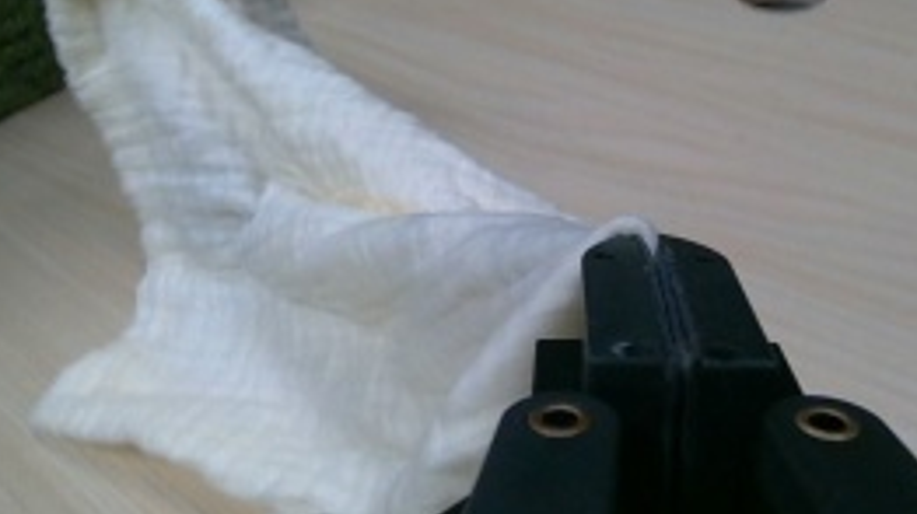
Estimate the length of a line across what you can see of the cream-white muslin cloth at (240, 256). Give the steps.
True size ≈ 13.7 cm
Edges: (105, 441), (362, 92)
Size in the image = sqrt((362 - 105)^2 + (441 - 92)^2) = 433 px
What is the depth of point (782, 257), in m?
0.27
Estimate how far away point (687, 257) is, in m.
0.11
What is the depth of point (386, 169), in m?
0.21
